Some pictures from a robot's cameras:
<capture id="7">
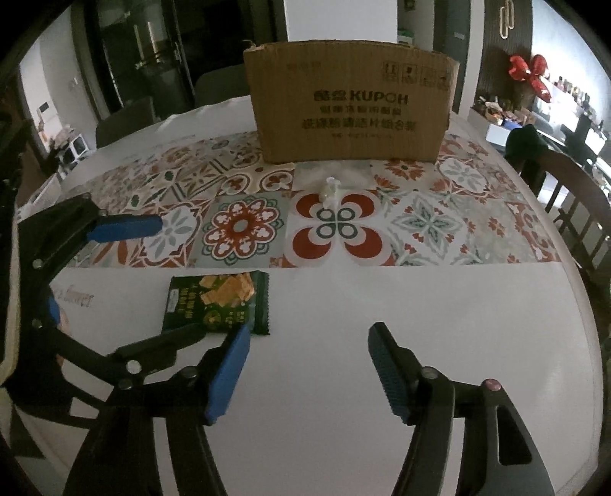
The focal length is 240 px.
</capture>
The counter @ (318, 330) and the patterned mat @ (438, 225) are 6.0 in apart.
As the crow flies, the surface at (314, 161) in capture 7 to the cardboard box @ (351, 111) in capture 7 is 3.2 in.
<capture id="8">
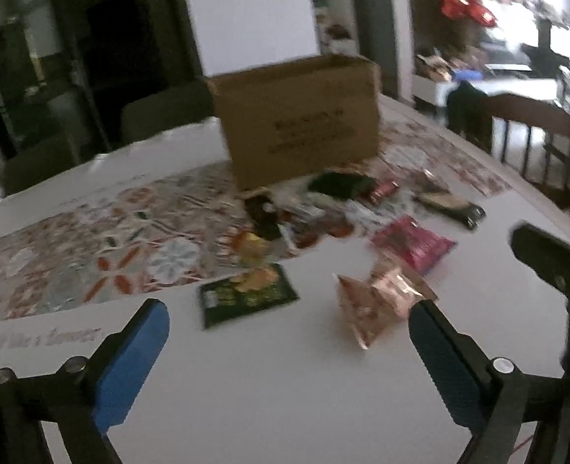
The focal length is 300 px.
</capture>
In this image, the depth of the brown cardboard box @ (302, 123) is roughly 15.5 in.
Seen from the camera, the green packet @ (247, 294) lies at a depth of 11.1 in.
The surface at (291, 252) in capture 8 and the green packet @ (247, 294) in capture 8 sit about 2.9 in from each other.
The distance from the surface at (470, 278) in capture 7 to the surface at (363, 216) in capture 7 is 4.5 in.
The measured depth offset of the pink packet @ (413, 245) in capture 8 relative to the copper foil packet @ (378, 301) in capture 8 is 2.0 in.
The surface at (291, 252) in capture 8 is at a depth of 13.0 in.
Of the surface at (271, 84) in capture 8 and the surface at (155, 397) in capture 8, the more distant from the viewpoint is the surface at (271, 84) in capture 8.
